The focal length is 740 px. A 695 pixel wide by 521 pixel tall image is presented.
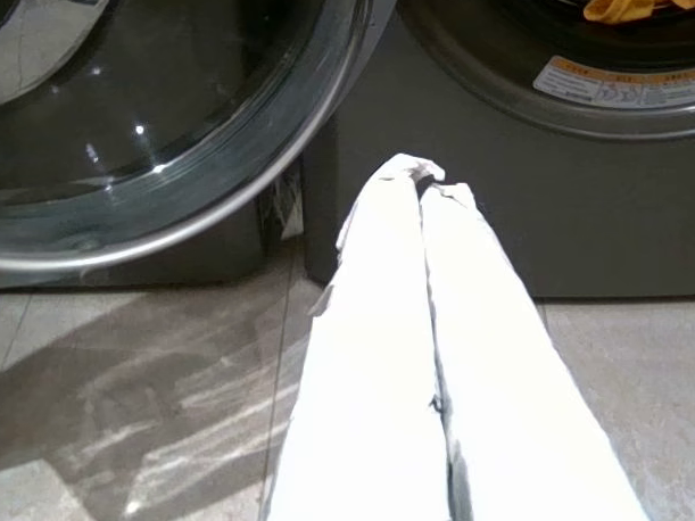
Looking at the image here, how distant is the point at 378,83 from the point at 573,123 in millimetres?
208

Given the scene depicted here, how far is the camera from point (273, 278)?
1.016 m

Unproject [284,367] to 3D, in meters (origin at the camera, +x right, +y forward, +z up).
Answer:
(-0.078, 0.924, -0.131)

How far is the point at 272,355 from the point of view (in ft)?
3.081

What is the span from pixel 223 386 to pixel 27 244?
0.483 meters

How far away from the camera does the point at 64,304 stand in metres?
0.995

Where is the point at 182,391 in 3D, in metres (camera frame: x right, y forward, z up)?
(-0.199, 0.905, -0.157)

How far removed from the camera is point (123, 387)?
91.1 centimetres

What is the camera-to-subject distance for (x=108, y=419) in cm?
88.1

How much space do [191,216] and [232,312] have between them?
509 millimetres

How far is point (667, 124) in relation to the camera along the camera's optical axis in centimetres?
76.4

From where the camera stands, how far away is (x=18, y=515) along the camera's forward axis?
0.807 meters

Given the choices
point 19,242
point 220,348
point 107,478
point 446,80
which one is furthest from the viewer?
point 220,348

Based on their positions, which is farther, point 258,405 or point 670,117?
point 258,405

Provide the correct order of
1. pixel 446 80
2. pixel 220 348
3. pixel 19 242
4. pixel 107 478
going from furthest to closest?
pixel 220 348, pixel 107 478, pixel 446 80, pixel 19 242

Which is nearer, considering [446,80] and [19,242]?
[19,242]

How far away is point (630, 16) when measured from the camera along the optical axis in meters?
0.768

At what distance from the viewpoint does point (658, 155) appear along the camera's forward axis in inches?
31.12

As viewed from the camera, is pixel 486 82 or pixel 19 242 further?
pixel 486 82

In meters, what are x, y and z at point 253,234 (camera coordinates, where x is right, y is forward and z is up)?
(-0.121, 0.949, 0.034)

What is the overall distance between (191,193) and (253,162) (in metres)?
0.053

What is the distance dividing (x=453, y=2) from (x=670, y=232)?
0.399 m

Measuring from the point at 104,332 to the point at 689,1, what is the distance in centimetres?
78.6
